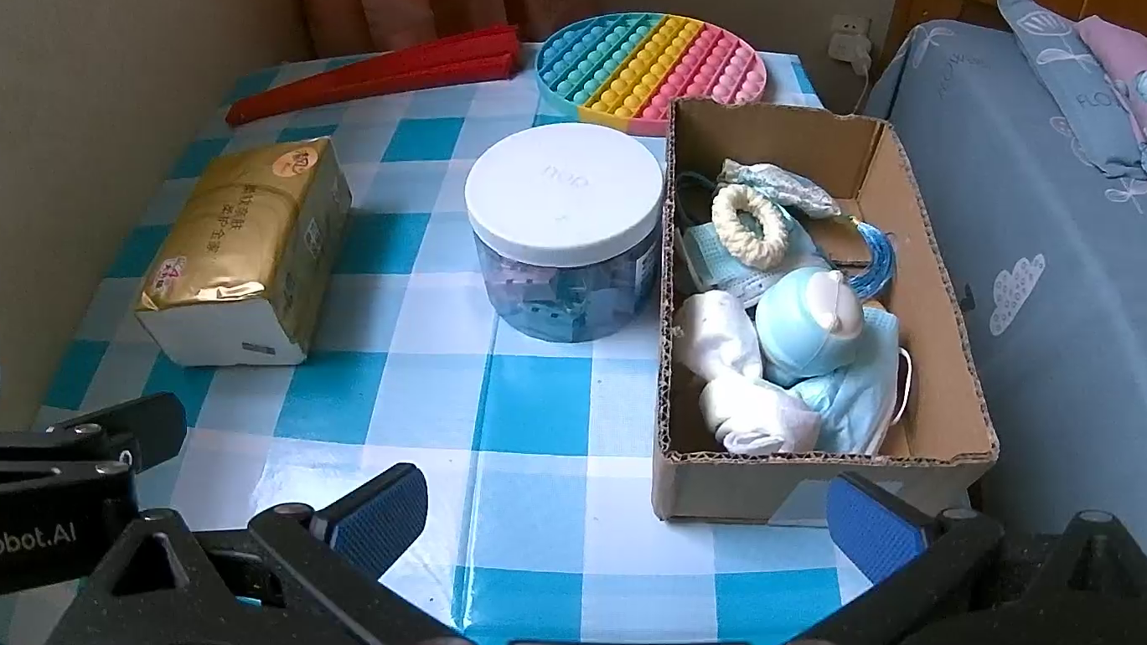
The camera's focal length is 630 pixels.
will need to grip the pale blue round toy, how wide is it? ~0.046 metres.
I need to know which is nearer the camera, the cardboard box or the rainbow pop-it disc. The cardboard box.
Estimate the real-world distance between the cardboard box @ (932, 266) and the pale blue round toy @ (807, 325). ~0.084 metres.
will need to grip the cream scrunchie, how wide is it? ~0.045 metres.
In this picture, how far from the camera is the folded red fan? ~0.461 metres.
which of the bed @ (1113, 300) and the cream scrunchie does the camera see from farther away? The bed.
